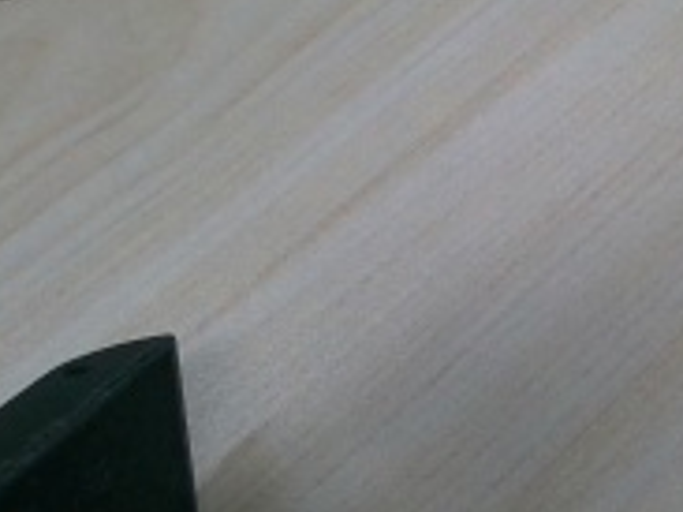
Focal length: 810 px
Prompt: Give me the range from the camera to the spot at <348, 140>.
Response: roughly 5.1 in

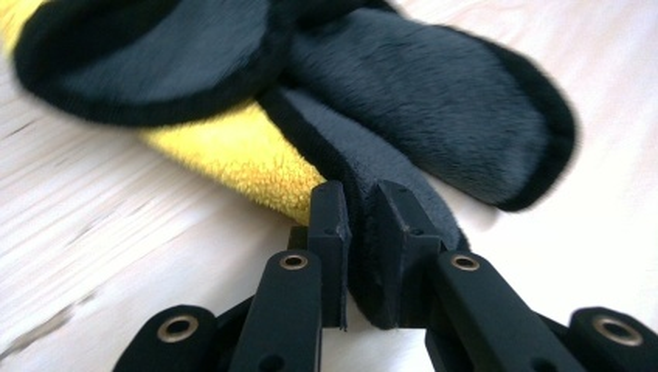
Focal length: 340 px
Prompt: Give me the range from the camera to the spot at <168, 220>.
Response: roughly 5.1 in

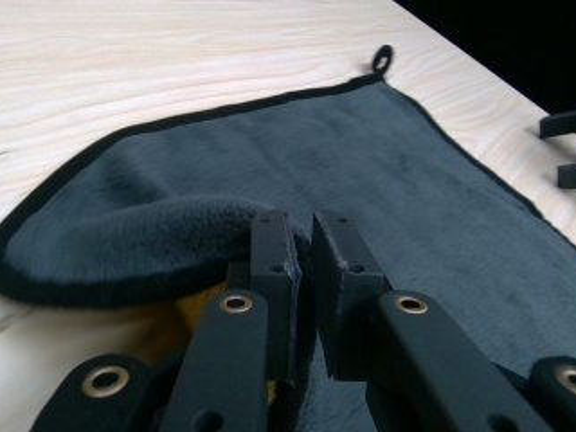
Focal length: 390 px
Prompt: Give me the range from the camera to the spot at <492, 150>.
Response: roughly 15.2 in

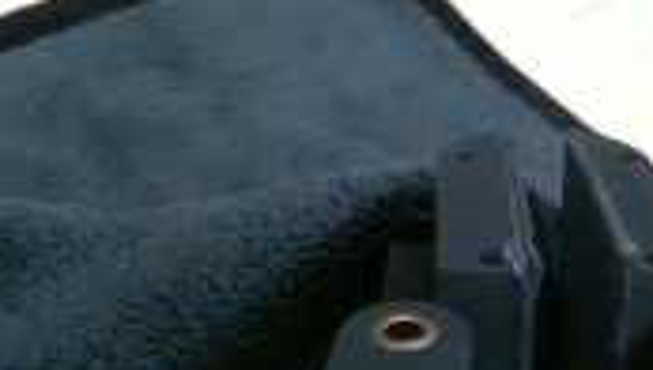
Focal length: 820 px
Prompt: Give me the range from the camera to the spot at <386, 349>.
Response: roughly 2.7 in

